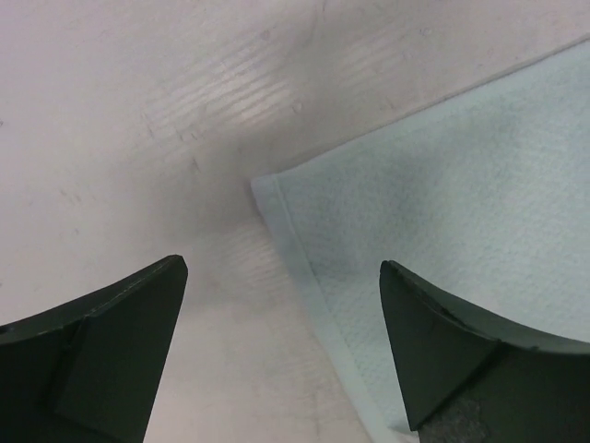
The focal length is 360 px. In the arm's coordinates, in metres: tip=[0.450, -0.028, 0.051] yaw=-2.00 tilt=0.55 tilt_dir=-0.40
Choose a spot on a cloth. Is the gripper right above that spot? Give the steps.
Cloth: at (466, 191)
Going straight down, the gripper lands at: (284, 244)
Gap right in the picture ≈ 0.081 m
Gap up in the picture ≈ 0.027 m
Picture right, in the arm's axes = (cos(yaw), sin(yaw)) = (cos(-2.00), sin(-2.00)) = (-0.416, -0.909)
Picture up, in the arm's axes = (-sin(yaw), cos(yaw)) = (0.909, -0.416)
Move = gap right × picture right + gap up × picture up = 0.081 × (-0.416, -0.909) + 0.027 × (0.909, -0.416) = (-0.009, -0.085) m
Target = tip + move = (0.450, -0.028) + (-0.009, -0.085) = (0.441, -0.113) m
Distance to move = √((-0.009)² + (-0.085)²) = 0.085 m
Lined up (within 0.02 m)? 0.085 ≥ 0.02, so no
